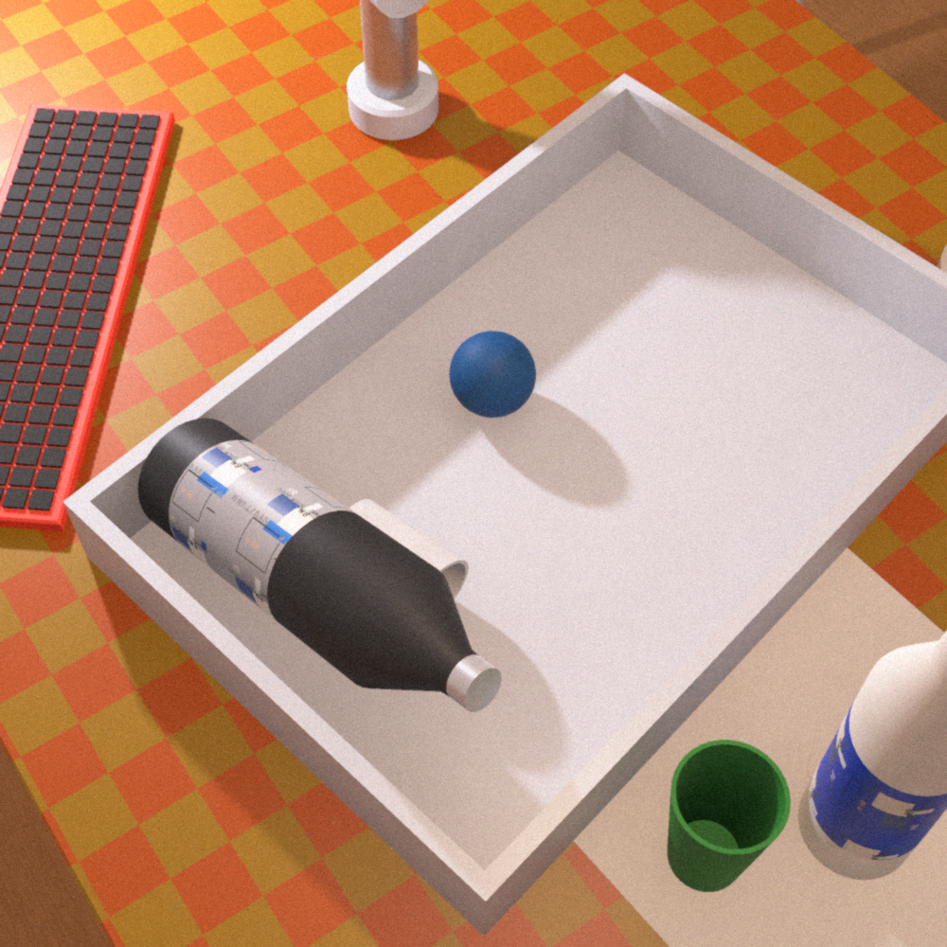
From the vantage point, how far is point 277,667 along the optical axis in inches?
39.55

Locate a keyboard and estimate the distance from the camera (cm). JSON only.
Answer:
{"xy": [65, 289], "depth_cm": 117.7}

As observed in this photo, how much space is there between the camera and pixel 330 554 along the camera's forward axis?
35.21 inches

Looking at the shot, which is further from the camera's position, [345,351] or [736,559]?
[345,351]

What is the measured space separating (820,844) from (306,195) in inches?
27.22

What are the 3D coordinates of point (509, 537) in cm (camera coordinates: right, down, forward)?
(2.7, 4.7, 106.4)

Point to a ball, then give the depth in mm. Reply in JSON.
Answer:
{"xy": [492, 374], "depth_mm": 1071}

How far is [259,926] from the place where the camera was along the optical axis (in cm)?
90.9

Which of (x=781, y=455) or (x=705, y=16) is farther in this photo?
(x=705, y=16)

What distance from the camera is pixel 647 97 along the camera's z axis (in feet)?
3.997

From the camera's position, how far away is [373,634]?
0.863m

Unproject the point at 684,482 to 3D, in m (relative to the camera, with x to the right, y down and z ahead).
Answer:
(0.160, 0.007, 1.091)

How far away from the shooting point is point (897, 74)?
2.412 meters

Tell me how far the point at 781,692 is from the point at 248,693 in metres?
0.366

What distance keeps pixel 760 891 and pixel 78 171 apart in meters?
0.815

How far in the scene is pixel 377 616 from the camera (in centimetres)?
86.3

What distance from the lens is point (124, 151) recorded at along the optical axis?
1260 millimetres

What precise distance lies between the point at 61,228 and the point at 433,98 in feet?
1.125

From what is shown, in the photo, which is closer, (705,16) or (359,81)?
(359,81)
